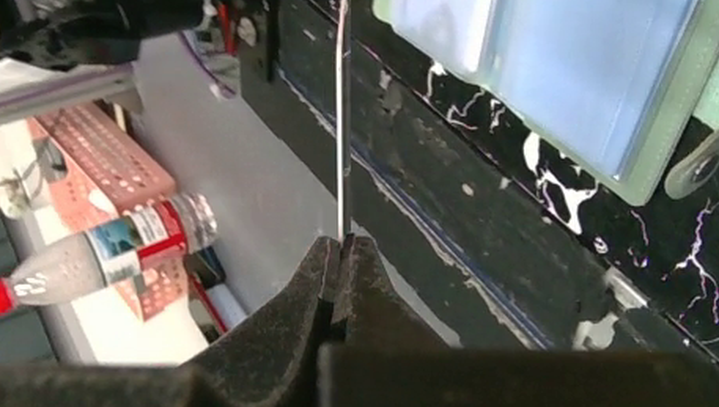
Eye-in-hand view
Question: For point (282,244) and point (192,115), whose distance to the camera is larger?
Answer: Point (192,115)

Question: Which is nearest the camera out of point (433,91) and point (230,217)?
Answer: Point (433,91)

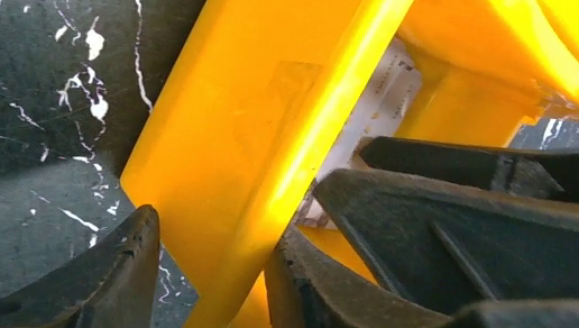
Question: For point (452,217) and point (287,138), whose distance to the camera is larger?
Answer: Point (452,217)

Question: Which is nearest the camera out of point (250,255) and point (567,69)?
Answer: Point (250,255)

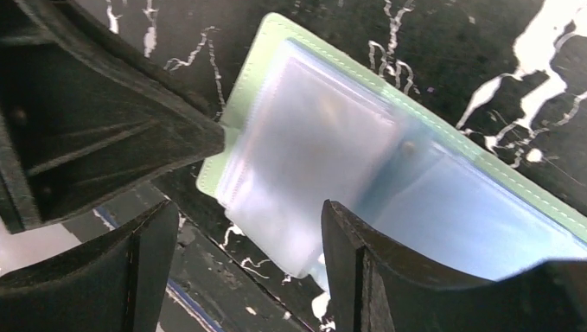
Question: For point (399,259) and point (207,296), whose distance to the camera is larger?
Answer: Point (207,296)

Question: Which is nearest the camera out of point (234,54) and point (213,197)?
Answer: Point (234,54)

